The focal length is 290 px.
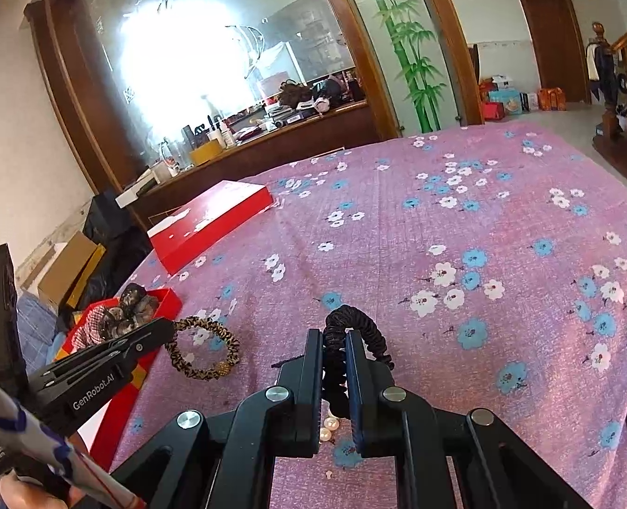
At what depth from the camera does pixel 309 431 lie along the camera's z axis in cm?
6.3

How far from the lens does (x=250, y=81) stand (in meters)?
0.845

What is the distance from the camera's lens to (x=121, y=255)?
109.6cm

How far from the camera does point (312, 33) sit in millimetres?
688

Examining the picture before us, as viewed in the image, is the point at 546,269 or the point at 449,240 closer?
the point at 546,269

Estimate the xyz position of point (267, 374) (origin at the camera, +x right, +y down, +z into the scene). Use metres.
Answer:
(-0.039, 0.098, 0.217)

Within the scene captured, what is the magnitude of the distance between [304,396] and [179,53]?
125.9 centimetres

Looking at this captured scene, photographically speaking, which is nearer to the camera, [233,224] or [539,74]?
[233,224]

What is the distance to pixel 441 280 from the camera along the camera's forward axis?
0.227 metres

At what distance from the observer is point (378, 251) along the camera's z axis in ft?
0.967

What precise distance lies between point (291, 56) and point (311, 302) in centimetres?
83.4

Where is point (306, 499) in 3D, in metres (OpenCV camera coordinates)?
(-0.007, 0.145, 0.124)

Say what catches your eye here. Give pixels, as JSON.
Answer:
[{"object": "black scrunchie", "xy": [358, 326]}]

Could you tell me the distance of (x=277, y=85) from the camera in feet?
2.667

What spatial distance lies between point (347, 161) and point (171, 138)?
0.692 m

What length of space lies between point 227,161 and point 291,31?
0.470m

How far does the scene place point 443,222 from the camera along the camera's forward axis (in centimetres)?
28.8

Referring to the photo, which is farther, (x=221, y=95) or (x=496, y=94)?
(x=496, y=94)
